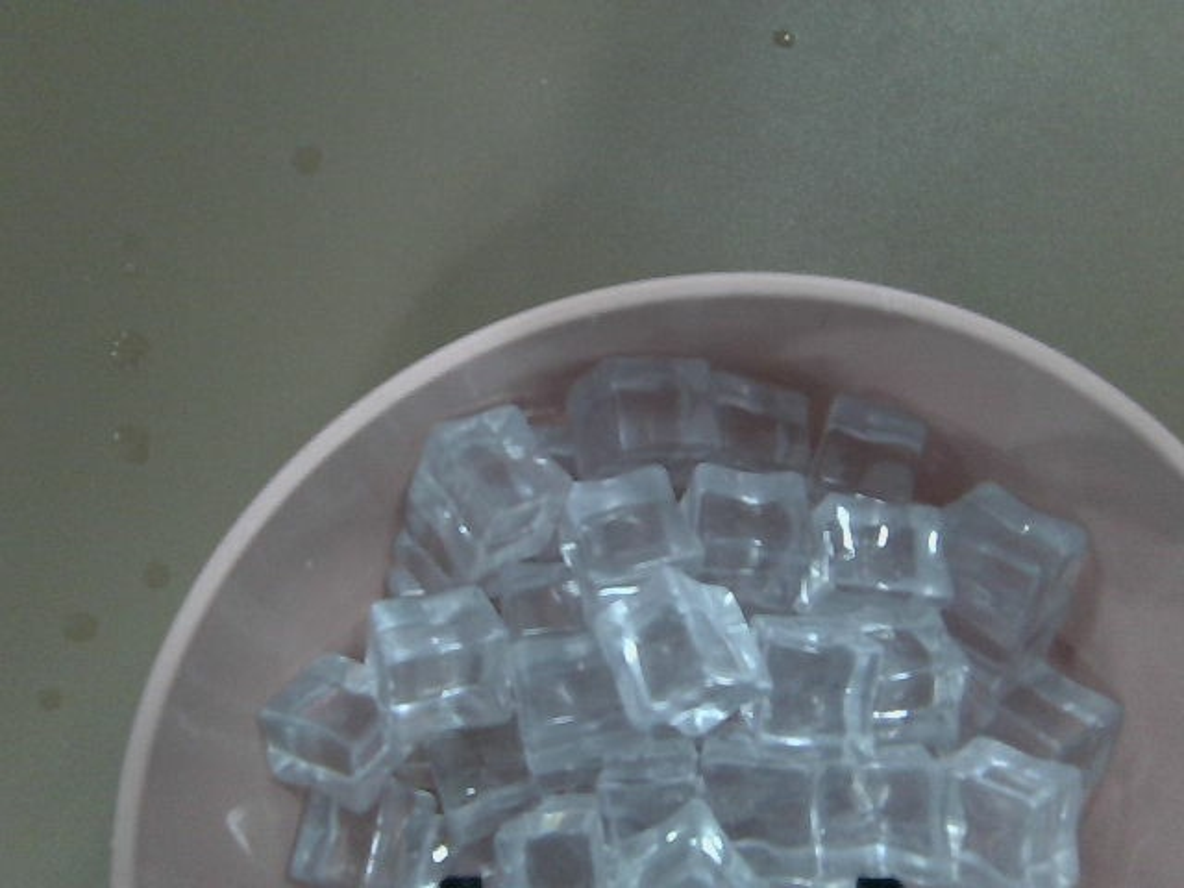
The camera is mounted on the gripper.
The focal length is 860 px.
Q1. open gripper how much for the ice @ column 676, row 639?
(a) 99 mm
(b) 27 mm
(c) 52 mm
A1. b

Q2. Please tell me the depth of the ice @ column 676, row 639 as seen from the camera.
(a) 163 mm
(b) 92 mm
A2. a

